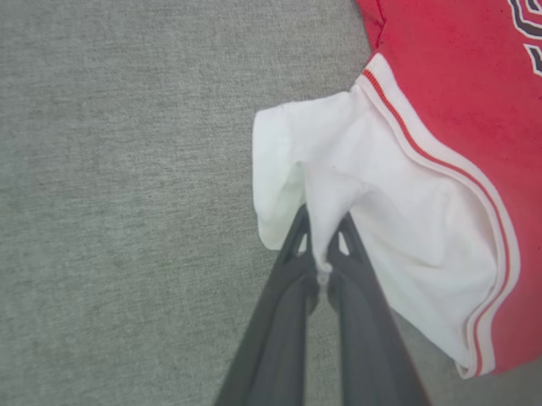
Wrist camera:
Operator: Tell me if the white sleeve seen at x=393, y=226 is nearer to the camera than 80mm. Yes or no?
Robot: no
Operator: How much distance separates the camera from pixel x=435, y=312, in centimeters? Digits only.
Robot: 14
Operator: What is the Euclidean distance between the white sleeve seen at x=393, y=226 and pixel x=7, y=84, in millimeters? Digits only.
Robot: 167
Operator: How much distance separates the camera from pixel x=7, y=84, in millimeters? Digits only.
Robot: 149
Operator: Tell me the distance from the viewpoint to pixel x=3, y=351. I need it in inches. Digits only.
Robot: 5
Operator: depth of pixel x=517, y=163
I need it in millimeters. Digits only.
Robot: 148
